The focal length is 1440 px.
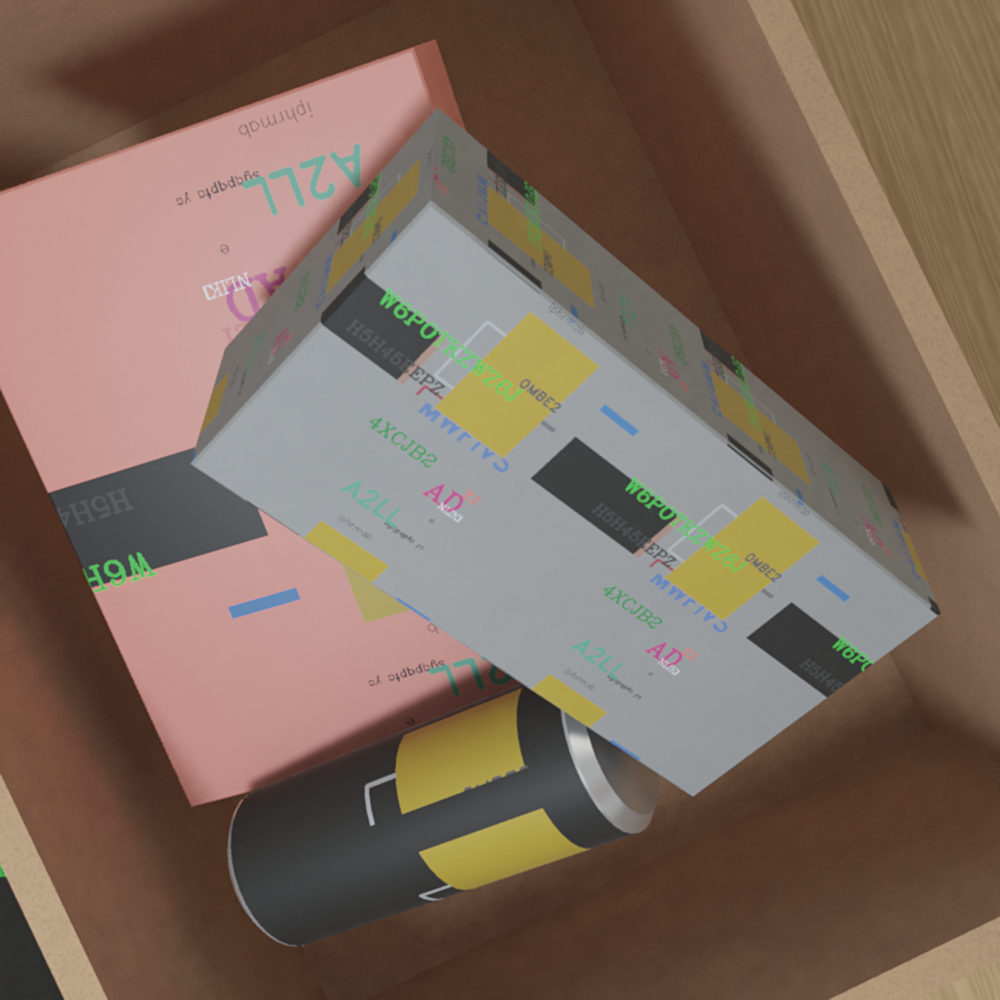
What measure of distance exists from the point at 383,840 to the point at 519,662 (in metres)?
0.08

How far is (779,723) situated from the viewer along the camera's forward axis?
1.321ft

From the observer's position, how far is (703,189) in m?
0.55

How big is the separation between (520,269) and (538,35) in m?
0.33

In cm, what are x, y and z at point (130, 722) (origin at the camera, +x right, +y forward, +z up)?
(-13.5, 52.9, -8.2)

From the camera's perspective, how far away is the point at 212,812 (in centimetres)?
57.6

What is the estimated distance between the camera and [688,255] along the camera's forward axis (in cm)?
61.7

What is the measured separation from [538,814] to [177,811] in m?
0.18

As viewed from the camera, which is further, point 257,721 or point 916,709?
point 916,709

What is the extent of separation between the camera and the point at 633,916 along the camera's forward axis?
0.55 m

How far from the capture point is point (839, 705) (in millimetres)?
613

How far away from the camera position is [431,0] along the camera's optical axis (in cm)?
61.9

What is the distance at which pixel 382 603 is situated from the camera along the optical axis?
1.504ft

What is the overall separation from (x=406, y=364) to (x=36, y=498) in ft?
0.86

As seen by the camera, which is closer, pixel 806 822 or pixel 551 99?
pixel 806 822

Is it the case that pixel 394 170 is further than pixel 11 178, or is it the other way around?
pixel 11 178

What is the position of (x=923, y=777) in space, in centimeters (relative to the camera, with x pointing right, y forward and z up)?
(16.1, 54.9, -10.6)
